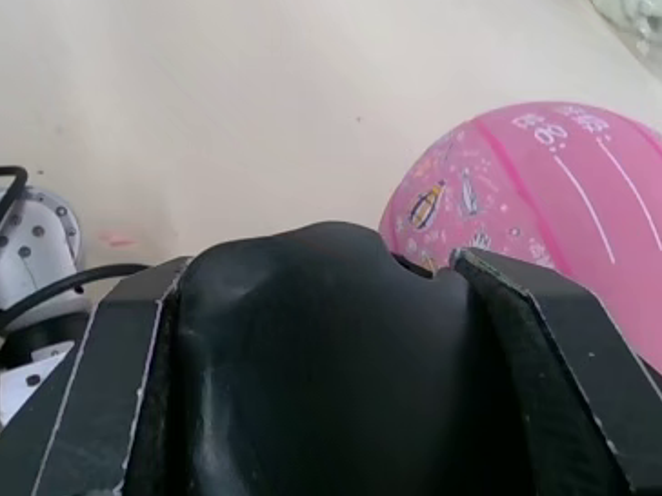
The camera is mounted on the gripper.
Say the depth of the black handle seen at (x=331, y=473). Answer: ~6.9 centimeters
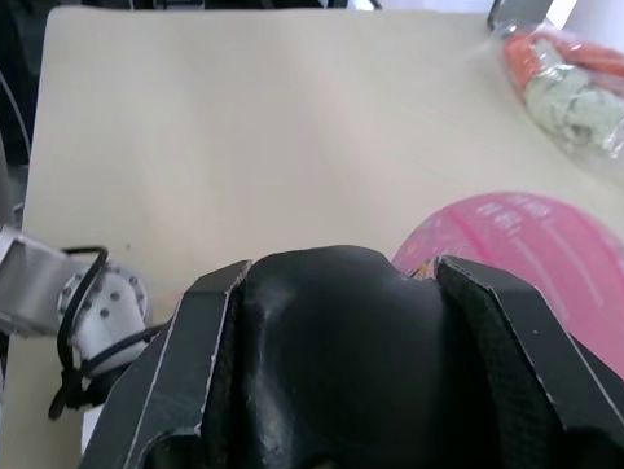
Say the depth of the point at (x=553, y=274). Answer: ~28.3 centimeters
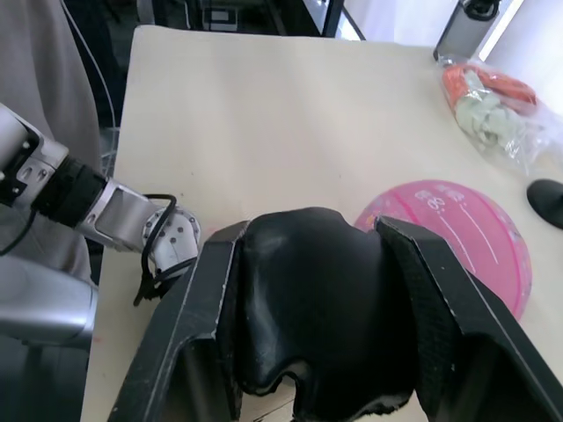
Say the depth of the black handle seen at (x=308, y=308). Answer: ~7.0 centimeters
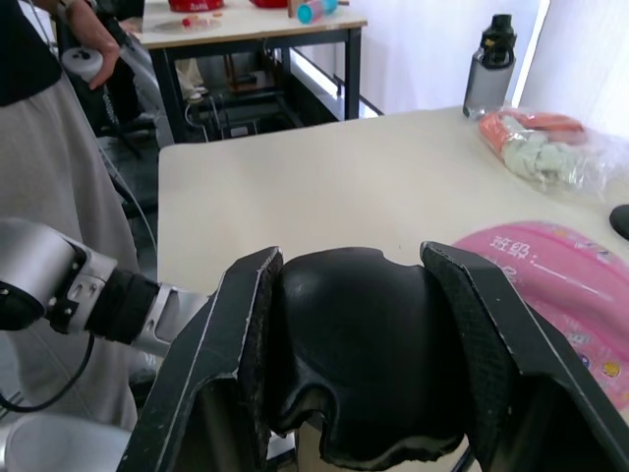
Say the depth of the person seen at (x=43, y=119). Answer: ~58.6 centimeters
